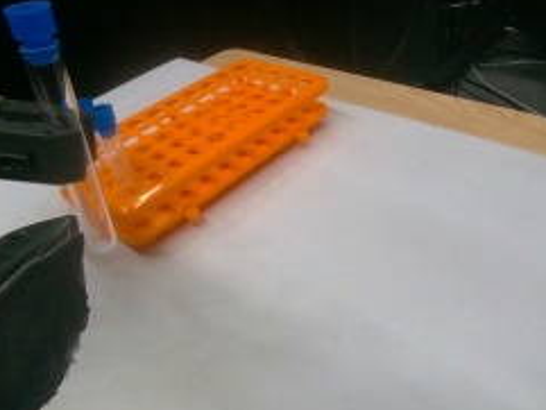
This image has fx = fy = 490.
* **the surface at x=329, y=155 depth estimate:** 44.8cm
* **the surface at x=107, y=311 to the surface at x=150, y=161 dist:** 12.4cm
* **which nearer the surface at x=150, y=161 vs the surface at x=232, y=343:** the surface at x=232, y=343
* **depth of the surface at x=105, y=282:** 36.0cm
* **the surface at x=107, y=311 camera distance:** 33.7cm
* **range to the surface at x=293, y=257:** 35.2cm
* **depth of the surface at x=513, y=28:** 200.2cm
